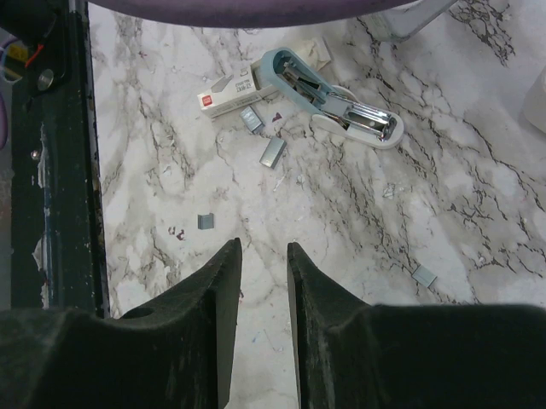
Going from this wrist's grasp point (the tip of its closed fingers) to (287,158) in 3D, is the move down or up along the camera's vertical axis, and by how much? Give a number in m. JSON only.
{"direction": "up", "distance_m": 0.060}

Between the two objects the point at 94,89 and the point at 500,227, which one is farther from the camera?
the point at 94,89

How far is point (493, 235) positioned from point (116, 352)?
0.232 meters

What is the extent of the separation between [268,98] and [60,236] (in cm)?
27.5

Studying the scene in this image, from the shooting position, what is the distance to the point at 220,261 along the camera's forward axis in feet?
0.388

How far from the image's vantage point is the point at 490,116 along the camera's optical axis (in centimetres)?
22.6

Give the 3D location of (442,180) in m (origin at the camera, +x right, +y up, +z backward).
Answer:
(0.115, 0.018, -0.230)

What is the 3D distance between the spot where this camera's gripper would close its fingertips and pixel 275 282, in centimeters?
11.9

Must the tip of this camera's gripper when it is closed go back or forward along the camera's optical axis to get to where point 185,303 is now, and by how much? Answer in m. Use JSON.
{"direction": "back", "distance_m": 0.067}

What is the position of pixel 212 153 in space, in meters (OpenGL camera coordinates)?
(-0.059, 0.049, -0.310)

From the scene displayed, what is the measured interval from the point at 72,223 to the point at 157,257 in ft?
0.427

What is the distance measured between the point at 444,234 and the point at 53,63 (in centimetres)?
49.3

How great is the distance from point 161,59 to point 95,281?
9.69 inches

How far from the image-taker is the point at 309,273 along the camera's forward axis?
0.104 m

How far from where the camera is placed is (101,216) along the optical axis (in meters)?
0.351

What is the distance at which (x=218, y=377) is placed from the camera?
0.096 m

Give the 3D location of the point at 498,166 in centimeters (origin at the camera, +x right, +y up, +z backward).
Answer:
(14.7, 2.7, -21.8)

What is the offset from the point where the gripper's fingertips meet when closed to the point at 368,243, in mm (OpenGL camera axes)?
(73, -7, -91)

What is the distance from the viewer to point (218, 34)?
338 mm

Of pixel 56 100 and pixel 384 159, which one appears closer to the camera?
pixel 384 159

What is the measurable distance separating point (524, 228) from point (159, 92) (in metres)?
0.342

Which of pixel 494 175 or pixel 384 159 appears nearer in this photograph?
pixel 494 175

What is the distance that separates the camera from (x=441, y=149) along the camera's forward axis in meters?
0.234

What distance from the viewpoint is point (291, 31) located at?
30.4 centimetres

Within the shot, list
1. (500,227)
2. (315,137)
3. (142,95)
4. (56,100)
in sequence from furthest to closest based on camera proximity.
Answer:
(56,100) > (142,95) > (315,137) > (500,227)

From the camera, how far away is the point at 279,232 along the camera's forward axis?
0.269 meters

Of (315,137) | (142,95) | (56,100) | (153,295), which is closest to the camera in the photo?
(315,137)
